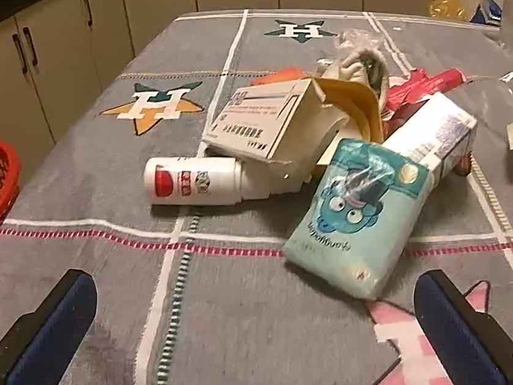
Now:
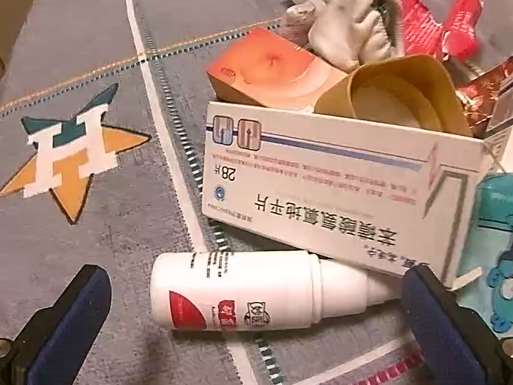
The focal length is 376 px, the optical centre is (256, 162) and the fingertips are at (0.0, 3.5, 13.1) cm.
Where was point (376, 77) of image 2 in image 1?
[329, 92]
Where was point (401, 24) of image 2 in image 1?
[390, 82]
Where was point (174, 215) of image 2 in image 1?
[194, 147]
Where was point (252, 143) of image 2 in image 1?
[241, 105]
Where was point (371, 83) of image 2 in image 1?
[333, 100]
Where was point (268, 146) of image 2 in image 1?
[244, 101]
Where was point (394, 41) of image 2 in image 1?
[378, 91]
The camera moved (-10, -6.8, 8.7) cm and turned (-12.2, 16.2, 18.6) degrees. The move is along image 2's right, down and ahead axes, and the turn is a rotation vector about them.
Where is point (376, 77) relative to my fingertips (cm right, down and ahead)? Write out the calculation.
In image 1: (329, 92)
Lens distortion: small
Corrected for the turn = (329, 92) rotated by (12.2, -16.2, -18.6) degrees = (183, 2)
Parallax in x = 183 - 376 = -193 px
Pixels from centre = 183 - 256 = -73 px
Depth = (focal length · move right - pixels from centre · move ahead) / parallax = (376 · (-10) - (-73) · 8.7) / (-193) = (-3760 - (-635.1)) / (-193) = -3124.9 / (-193) = 16.2 cm
Right of the camera ≈ 5.5 cm
Down from the camera ≈ -3.9 cm
From the fingertips = (right, down, depth) - fingertips = (5.5, -3.9, 16.2) - (0.0, 3.5, 13.1) = (5.5, -7.4, 3.1) cm
Between the fingers? no
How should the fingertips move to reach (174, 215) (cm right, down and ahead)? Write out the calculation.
In image 1: (194, 147)
Lens distortion: small
Corrected for the turn = (194, 147) rotated by (12.2, -16.2, -18.6) degrees = (59, 103)
Parallax in x = 59 - 174 = -115 px
Pixels from centre = 59 - 256 = -197 px
Depth = (focal length · move right - pixels from centre · move ahead) / parallax = (376 · (-10) - (-197) · 8.7) / (-115) = (-3760 - (-1713.9)) / (-115) = -2046.1 / (-115) = 17.8 cm
Right of the camera = (x - centre x) · depth / focal length = (174 - 256) · 17.8 / 376 = -3.9 cm
Down from the camera = (y - centre y) · depth / focal length = (215 - 162) · 17.8 / 376 = 2.5 cm
From the fingertips = (right, down, depth) - fingertips = (-3.9, 2.5, 17.8) - (0.0, 3.5, 13.1) = (-3.9, -1.0, 4.7) cm
Between the fingers? no
